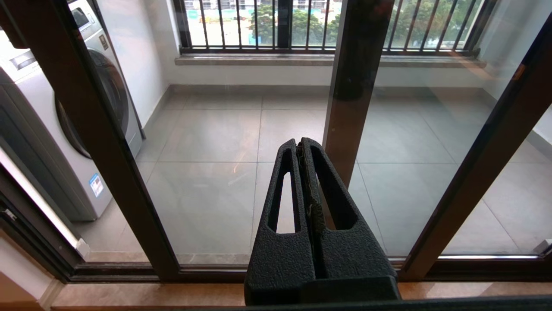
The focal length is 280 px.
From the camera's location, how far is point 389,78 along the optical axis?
0.500 m

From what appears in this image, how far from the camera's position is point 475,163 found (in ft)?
1.834

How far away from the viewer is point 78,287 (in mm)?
1160

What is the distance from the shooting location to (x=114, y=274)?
1.223 meters

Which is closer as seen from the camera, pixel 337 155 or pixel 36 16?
pixel 36 16

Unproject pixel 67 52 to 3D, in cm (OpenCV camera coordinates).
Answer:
(-35.7, -18.1, 47.3)

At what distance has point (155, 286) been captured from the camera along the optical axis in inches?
45.56

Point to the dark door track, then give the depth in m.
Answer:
(130,269), 1.223 m

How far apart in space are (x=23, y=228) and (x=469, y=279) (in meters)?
1.527

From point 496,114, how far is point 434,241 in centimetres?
41.9

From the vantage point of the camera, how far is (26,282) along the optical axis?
0.999 m

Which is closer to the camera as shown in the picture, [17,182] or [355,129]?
[355,129]

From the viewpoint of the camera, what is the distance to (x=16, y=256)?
3.072 ft

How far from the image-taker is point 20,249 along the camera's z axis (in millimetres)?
953

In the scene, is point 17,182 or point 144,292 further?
point 144,292

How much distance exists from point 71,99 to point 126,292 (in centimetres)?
93.1

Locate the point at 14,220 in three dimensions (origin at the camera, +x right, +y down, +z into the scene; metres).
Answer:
(-0.813, 0.193, 0.862)

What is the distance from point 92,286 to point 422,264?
128.6cm
